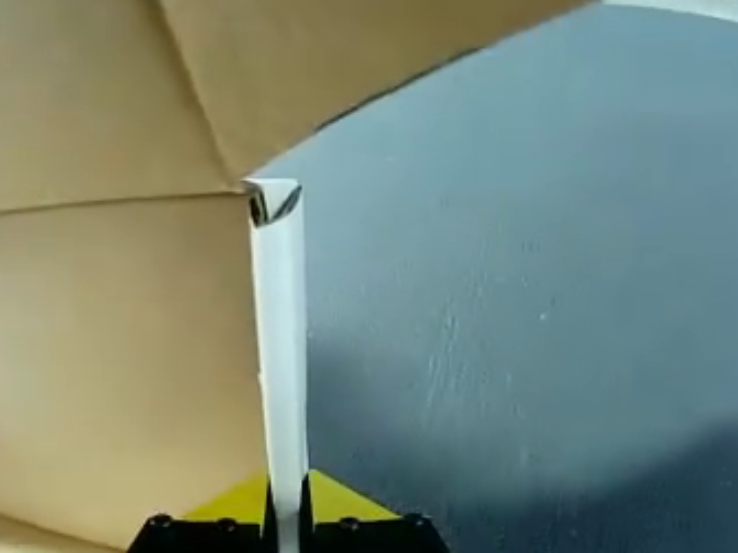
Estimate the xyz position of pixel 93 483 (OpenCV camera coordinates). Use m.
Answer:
(-0.090, 0.071, 0.125)

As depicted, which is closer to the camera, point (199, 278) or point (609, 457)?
point (199, 278)

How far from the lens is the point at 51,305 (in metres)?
0.104

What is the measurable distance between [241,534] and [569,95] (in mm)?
346

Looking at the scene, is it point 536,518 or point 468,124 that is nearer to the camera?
point 536,518

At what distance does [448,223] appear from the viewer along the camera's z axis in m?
0.266

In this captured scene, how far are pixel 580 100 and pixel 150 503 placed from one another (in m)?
0.354

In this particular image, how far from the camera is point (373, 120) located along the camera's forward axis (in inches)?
14.32

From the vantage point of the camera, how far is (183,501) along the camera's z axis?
125 mm

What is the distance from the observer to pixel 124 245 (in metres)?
0.099

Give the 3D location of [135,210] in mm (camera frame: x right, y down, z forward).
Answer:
(-52, -16, 95)

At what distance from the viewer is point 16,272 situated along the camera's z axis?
0.101 meters

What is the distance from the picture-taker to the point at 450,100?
0.349 m

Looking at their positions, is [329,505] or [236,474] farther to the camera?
[236,474]

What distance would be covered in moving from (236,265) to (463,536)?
136mm

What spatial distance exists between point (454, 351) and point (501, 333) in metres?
0.024

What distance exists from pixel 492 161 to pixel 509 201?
0.132 ft

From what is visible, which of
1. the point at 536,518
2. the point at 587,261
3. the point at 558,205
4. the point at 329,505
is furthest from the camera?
the point at 558,205

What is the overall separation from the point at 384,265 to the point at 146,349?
0.167 meters

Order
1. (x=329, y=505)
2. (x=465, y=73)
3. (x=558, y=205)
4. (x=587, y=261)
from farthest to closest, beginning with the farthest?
(x=465, y=73) → (x=558, y=205) → (x=587, y=261) → (x=329, y=505)

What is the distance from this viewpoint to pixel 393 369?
0.217 meters

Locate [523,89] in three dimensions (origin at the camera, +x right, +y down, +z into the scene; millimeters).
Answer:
(125, -145, 330)

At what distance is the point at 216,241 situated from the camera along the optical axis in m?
0.099
